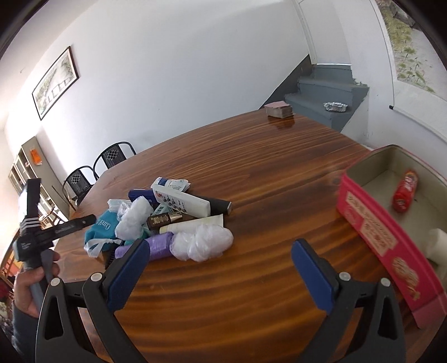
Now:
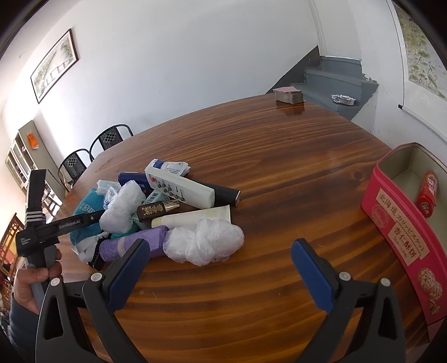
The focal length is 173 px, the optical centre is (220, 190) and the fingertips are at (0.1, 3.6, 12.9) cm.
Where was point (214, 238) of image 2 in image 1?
[209, 238]
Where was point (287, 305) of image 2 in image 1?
[270, 289]
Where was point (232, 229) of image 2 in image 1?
[222, 230]
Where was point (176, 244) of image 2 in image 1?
[180, 244]
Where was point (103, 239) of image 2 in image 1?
[117, 246]
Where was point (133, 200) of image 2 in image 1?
[143, 212]
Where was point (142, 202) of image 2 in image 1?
[151, 214]
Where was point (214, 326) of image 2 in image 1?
[210, 308]
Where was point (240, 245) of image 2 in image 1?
[230, 243]
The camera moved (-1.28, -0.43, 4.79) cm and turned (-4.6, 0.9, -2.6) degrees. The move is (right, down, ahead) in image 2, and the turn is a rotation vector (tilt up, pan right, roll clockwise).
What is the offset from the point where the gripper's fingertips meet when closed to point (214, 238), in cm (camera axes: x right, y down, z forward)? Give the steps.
Match in image 1: (209, 238)
Lens distortion: small
Corrected for the turn = (209, 238) rotated by (4.6, -0.9, 2.6) degrees = (205, 223)
Disparity in y = 223 - 238 = -15 px
Pixels from centre = 223 - 190 = 33 px
Depth = (focal length * move down - pixels from centre * move ahead) / disparity = (173 * (-0.43) - 33 * 4.79) / (-15) = (-74.39 - 158.07) / (-15) = -232.46 / (-15) = 15.5 cm
Right of the camera = (x - centre x) * depth / focal length = (214 - 220) * 15.5 / 173 = -0.5 cm
Down from the camera = (y - centre y) * depth / focal length = (238 - 190) * 15.5 / 173 = 4.3 cm
Offset = (right, down, depth) - fingertips = (-0.5, 4.3, 15.5) - (0.1, 3.6, 12.9) = (-0.6, 0.7, 2.6) cm
Is that point where the fingertips would close? no
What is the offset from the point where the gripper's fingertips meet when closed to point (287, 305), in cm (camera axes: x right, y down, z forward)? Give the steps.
Match in image 1: (270, 289)
Lens distortion: too large to triangulate
Depth: about 11.6 cm
Right of the camera: about 5.8 cm
Down from the camera: about 9.9 cm
Offset = (right, down, depth) - fingertips = (5.8, 9.9, 11.6) - (0.1, 3.6, 12.9) = (5.7, 6.3, -1.3) cm
Is that point where the fingertips would close? no
